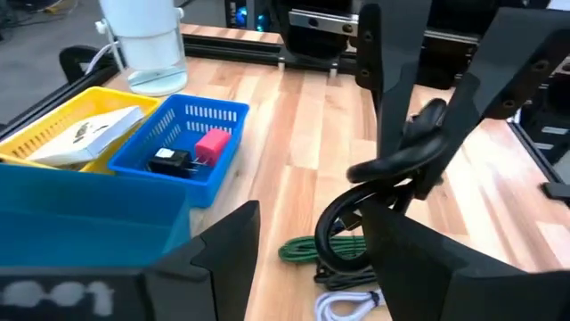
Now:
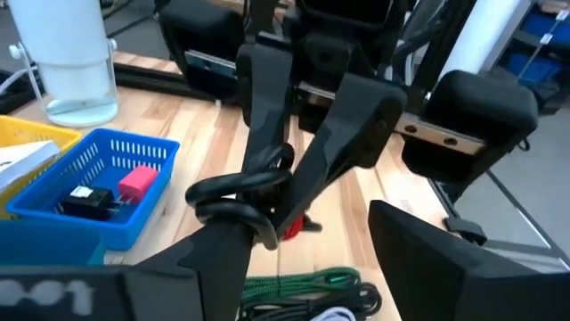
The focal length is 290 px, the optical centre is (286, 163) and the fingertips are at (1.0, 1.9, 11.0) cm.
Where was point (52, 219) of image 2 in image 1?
[145, 176]
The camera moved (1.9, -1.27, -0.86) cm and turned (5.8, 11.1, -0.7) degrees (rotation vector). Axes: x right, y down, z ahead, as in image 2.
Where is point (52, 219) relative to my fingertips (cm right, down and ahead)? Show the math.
In image 1: (145, 176)
Lens distortion: small, but there's too little parallax to triangulate reliably
Depth ≈ 25.7 cm
Right of the camera ≈ -21.1 cm
Down from the camera ≈ 5.1 cm
Offset = (right, down, depth) - fingertips = (-21.1, 5.1, 25.7) - (1.0, 1.9, 11.0) = (-22.1, 3.2, 14.7) cm
Between the fingers? no
